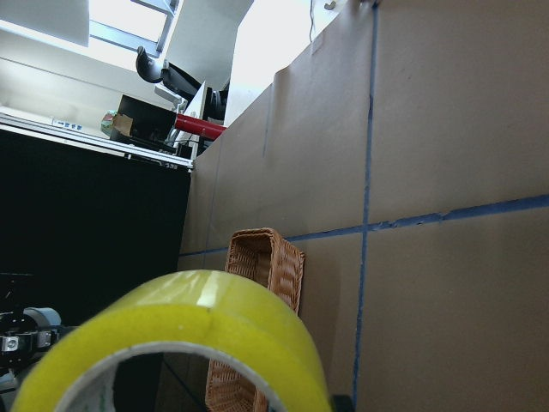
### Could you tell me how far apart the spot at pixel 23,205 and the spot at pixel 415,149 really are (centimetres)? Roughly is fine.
~143 cm.

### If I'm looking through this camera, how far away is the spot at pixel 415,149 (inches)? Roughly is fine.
~18 in.

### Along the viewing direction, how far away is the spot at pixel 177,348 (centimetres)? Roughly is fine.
~11 cm.

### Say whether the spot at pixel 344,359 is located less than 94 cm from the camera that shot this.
Yes.

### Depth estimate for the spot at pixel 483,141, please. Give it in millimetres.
~386 mm.

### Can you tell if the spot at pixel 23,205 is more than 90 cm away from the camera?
Yes.

